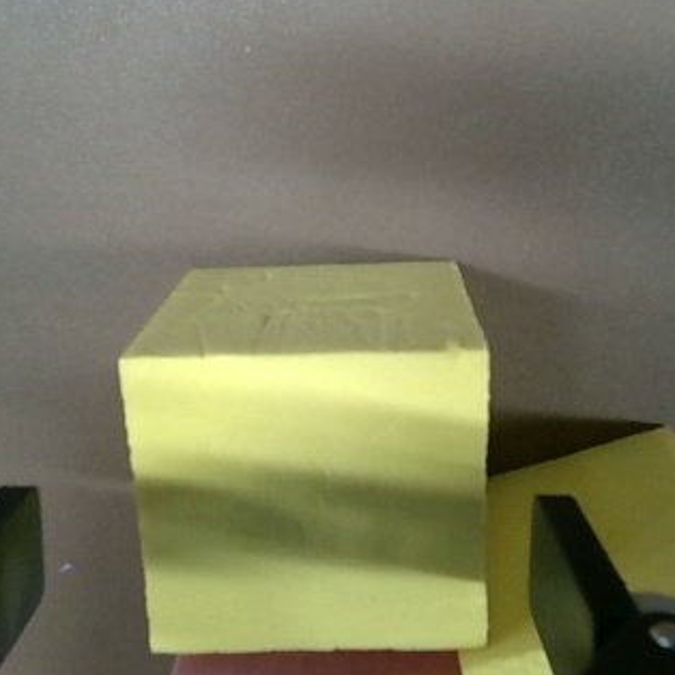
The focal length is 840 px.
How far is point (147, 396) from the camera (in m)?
0.147
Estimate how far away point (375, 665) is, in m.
0.166
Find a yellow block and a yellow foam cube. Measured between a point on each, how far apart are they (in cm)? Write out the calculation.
Yellow block: at (669, 536), depth: about 16.8 cm
Yellow foam cube: at (306, 400), depth: about 14.6 cm
Difference across the image: about 7.9 cm
Depth difference = 16.8 - 14.6 = 2.2 cm
Distance = sqrt(difference across the image^2 + depth difference^2) = sqrt(7.9^2 + 2.2^2) = 8.2 cm
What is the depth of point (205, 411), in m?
0.147
